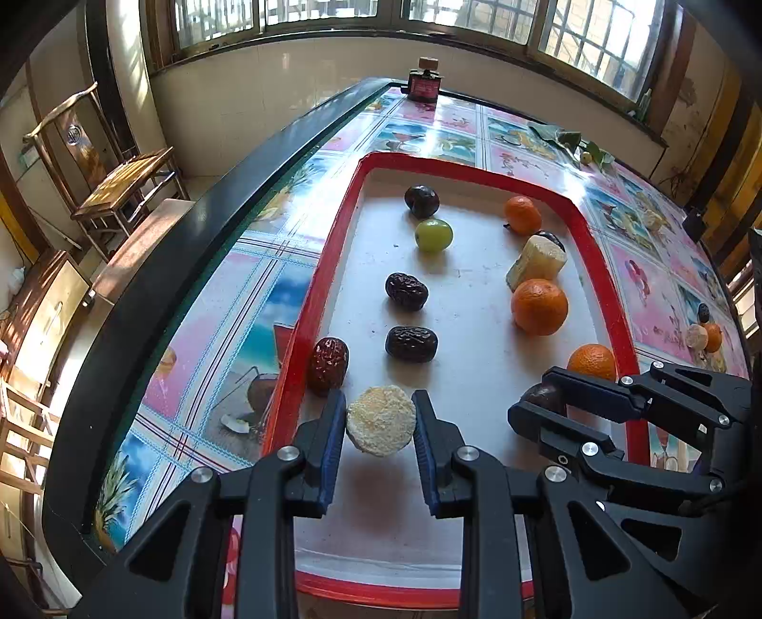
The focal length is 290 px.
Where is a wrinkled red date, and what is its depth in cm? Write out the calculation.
Pixel: (329, 362)
Edge pixels: (318, 395), (337, 338)
Apparent span = sqrt((337 - 318)**2 + (395 - 338)**2) = 60 px
Physical span ~ 2.9 cm
Depth = focal length * physical span / apparent span = 290 * 2.9 / 60 = 14.0 cm
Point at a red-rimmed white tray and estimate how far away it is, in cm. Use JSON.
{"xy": [376, 551], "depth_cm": 10.5}
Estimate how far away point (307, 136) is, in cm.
28.6
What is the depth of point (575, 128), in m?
0.84
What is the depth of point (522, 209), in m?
0.20
